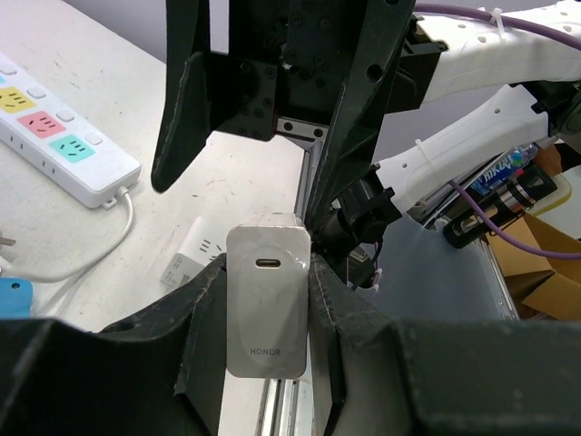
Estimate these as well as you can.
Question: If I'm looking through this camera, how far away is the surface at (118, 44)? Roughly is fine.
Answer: 24 inches

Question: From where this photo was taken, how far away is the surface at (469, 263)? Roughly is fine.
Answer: 34 inches

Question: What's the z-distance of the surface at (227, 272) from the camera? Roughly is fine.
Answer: 5 inches

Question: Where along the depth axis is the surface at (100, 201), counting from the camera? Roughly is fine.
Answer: 16 inches

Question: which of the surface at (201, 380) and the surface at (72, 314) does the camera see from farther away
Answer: the surface at (72, 314)

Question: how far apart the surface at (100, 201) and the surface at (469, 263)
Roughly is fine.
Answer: 32 inches

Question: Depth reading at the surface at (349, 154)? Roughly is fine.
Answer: 8 inches

